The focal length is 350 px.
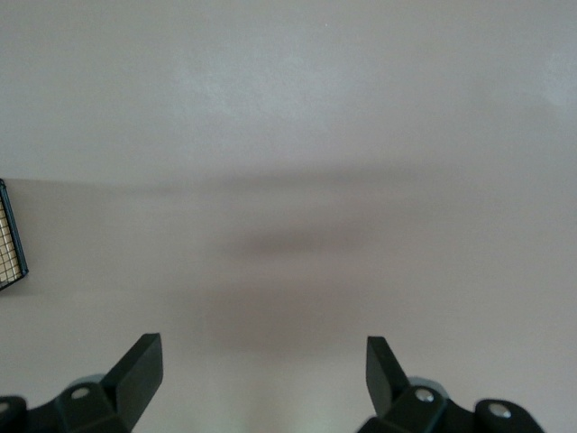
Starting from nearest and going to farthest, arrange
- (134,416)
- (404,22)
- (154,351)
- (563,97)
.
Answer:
(134,416) < (154,351) < (404,22) < (563,97)

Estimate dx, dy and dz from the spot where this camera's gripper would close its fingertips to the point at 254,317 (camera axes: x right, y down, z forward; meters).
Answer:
(-0.050, 0.110, 0.427)

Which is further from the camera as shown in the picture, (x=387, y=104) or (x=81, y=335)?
(x=81, y=335)

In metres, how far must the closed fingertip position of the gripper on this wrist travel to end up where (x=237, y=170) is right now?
0.391

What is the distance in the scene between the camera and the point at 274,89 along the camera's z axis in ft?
1.638

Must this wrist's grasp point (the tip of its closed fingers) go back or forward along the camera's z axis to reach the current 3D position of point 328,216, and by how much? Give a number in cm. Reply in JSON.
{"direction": "forward", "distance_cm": 38.6}

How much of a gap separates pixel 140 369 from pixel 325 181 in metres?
0.436

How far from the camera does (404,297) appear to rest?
59.0 centimetres

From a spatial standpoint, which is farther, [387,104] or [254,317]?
[254,317]

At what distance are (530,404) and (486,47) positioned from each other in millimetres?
643

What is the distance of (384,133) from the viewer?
0.520 m

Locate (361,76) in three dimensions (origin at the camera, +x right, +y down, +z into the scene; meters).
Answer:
(0.101, -0.203, 0.499)

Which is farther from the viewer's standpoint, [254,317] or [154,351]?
[254,317]

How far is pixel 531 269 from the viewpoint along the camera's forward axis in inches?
22.98

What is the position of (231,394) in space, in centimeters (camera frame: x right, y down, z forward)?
(-10.8, 32.1, 63.0)

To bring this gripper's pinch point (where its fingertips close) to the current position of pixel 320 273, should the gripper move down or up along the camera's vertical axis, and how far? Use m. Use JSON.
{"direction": "down", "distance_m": 0.032}

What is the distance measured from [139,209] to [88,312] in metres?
0.205

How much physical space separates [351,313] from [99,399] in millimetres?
524

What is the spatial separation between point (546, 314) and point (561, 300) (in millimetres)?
33

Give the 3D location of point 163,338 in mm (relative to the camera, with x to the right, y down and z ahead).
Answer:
(-218, 208, 596)

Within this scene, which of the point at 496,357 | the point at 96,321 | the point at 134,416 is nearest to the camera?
the point at 134,416

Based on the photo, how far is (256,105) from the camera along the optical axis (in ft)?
1.653

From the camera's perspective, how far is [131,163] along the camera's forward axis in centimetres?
52.0

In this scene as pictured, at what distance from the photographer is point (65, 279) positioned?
0.564 meters

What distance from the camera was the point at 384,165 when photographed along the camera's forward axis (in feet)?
1.745

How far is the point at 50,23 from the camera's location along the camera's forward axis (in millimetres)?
470

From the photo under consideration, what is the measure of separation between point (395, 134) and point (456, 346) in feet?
1.290
